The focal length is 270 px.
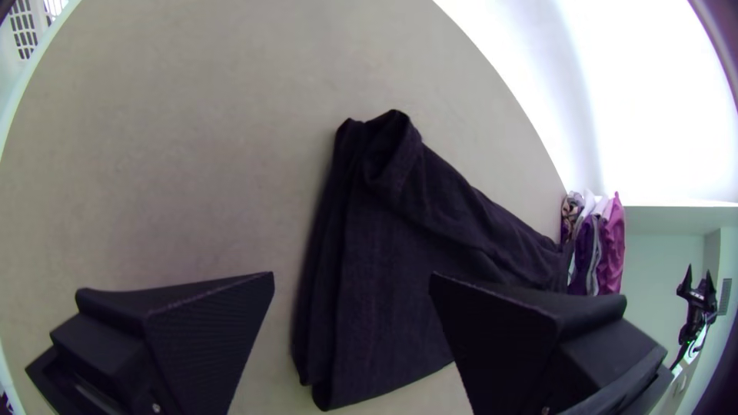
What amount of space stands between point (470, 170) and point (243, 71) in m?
0.22

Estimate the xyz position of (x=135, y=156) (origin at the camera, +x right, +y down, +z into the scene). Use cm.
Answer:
(-9.7, -2.5, 8.9)

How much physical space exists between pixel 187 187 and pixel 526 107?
0.54 metres

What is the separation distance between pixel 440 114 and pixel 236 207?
182mm

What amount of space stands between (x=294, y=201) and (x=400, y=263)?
82mm

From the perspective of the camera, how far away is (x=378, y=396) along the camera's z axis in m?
0.17

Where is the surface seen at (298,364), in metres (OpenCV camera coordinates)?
(-0.030, 0.088, 0.134)

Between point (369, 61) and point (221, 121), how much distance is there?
112 mm

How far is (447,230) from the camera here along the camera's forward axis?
0.19 metres

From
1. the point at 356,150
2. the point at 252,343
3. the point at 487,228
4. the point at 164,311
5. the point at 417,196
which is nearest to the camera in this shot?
the point at 164,311

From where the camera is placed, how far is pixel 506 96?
1.043 ft

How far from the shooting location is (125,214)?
0.09 metres

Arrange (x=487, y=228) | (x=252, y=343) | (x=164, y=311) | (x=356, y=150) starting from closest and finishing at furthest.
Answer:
(x=164, y=311), (x=252, y=343), (x=356, y=150), (x=487, y=228)

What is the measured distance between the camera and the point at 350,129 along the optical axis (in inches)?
5.79

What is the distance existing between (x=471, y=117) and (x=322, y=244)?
211mm

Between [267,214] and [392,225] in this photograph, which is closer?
[267,214]

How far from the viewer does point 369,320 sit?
0.16 meters

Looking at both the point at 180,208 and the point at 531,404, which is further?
the point at 180,208

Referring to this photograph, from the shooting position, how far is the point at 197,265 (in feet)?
0.35

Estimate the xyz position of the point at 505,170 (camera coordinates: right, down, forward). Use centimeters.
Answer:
(19.8, -5.3, 29.5)

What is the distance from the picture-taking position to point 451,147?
8.64 inches

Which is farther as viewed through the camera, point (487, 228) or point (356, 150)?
point (487, 228)

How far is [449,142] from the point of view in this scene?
0.22 meters
